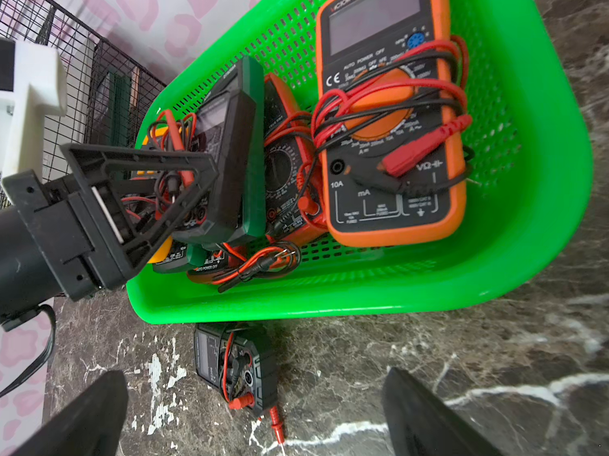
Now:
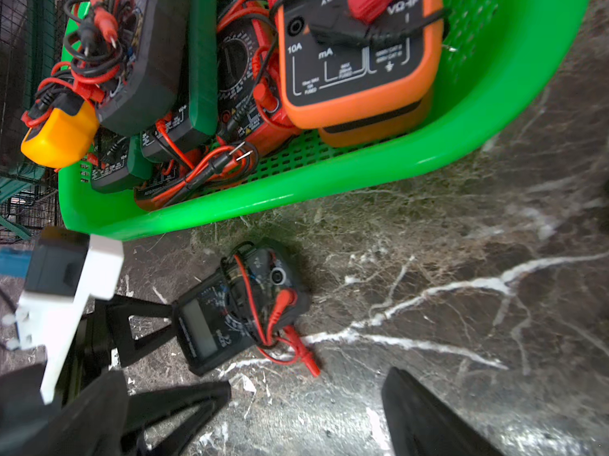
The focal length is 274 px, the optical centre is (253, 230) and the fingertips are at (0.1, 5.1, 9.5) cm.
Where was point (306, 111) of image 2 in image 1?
[347, 236]
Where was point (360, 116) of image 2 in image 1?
[395, 244]
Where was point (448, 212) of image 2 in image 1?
[487, 314]
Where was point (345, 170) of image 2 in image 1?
[385, 296]
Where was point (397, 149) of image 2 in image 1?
[435, 283]
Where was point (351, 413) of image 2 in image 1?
out of view
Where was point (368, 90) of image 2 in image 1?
[402, 228]
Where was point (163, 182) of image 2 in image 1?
[214, 261]
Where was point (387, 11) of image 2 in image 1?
[416, 167]
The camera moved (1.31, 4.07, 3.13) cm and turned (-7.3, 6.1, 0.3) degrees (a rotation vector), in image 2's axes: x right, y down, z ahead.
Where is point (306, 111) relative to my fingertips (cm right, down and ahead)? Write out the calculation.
Match in image 1: (347, 236)
Lens distortion: small, but non-square pixels can throw off triangulation
Estimated depth ≈ 14.7 cm
Right of the camera ≈ 2.8 cm
Down from the camera ≈ -6.0 cm
From the fingertips = (right, down, depth) - fingertips = (2.8, -6.0, 14.7) - (0.1, 5.1, 9.5) = (2.7, -11.1, 5.2) cm
Between the fingers? no
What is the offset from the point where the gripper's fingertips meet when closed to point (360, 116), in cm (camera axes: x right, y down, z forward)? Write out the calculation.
Match in image 1: (395, 244)
Lens distortion: small, but non-square pixels can throw off triangulation
Estimated depth ≈ 14.0 cm
Right of the camera ≈ 5.5 cm
Down from the camera ≈ -5.5 cm
From the fingertips = (right, down, depth) - fingertips = (5.5, -5.5, 14.0) - (0.1, 5.1, 9.5) = (5.4, -10.6, 4.5) cm
Between the fingers? no
